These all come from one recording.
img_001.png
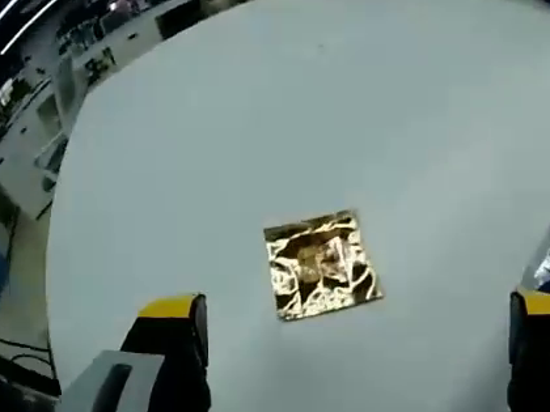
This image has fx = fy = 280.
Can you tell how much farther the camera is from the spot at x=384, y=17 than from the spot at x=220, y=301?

Roughly 202 mm.

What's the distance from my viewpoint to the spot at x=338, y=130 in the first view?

Roughly 232 mm.

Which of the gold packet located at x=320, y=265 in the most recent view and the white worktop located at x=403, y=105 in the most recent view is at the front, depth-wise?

The gold packet.

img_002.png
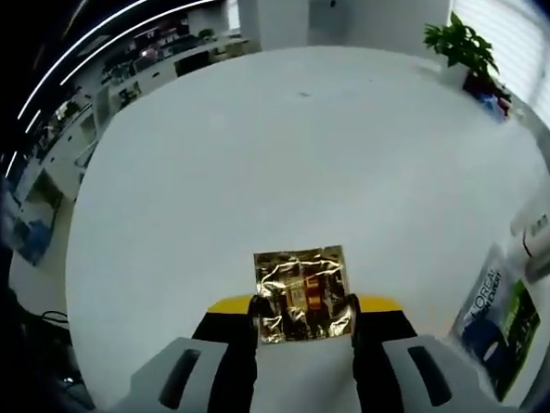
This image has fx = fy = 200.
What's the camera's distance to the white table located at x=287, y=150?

Roughly 208 mm.

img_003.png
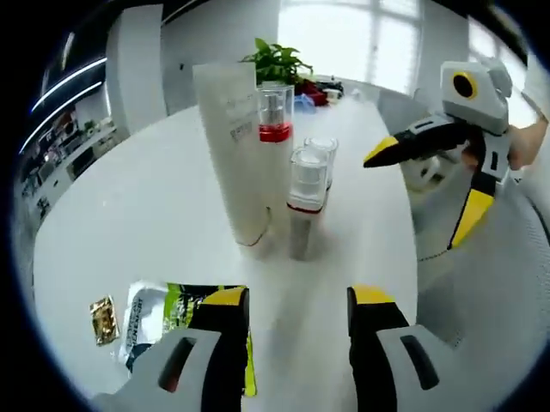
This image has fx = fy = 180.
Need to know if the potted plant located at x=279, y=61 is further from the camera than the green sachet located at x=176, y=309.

Yes.

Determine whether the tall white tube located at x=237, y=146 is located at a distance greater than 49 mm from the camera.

Yes.

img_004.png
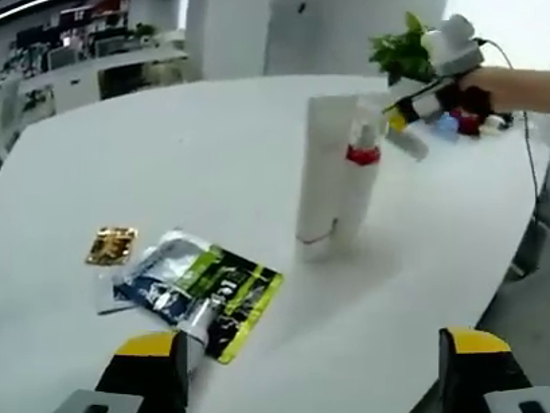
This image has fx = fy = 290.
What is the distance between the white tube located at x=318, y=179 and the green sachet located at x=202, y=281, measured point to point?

Roughly 160 mm.

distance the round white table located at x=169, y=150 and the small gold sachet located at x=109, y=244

Roughly 270 mm.

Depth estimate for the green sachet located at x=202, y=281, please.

Roughly 289 mm.

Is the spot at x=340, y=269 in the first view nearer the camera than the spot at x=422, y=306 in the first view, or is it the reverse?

The spot at x=422, y=306 in the first view.

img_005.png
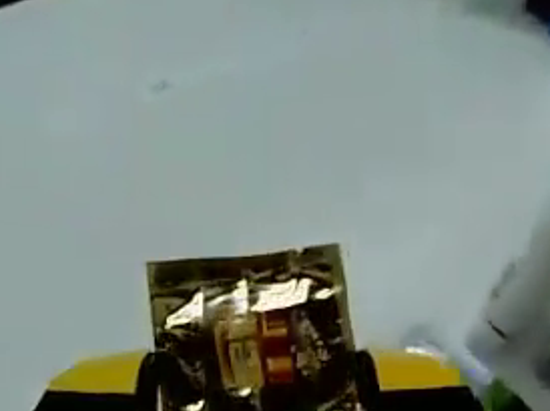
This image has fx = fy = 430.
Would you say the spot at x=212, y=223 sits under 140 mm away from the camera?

No.

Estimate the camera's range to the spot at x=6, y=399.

Roughly 194 mm.

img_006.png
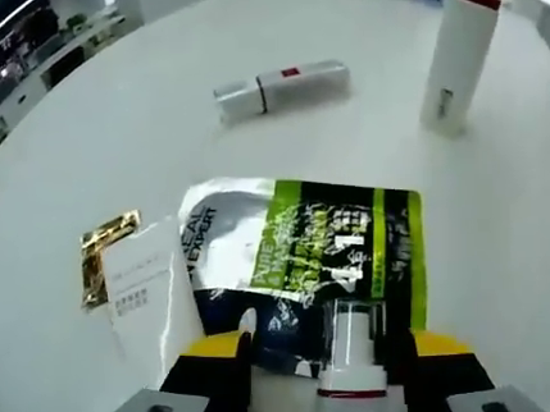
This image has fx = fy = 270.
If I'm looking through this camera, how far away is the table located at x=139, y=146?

Roughly 243 mm.

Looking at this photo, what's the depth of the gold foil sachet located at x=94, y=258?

Roughly 174 mm.

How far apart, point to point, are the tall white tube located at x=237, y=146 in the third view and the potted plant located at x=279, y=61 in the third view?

Roughly 901 mm.

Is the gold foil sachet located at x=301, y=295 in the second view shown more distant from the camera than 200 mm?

No.

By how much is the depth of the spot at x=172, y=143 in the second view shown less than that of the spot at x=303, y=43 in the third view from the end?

2628 mm.

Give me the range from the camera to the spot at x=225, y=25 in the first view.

Roughly 576 mm.

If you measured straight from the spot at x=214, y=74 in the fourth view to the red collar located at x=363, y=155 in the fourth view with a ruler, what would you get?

Roughly 2737 mm.

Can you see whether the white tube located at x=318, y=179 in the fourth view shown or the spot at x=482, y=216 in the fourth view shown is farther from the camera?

The spot at x=482, y=216 in the fourth view shown.

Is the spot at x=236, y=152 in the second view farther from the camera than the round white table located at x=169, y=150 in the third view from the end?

No.

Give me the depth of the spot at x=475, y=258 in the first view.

Roughly 133 mm.

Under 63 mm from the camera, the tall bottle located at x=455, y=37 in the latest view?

No.

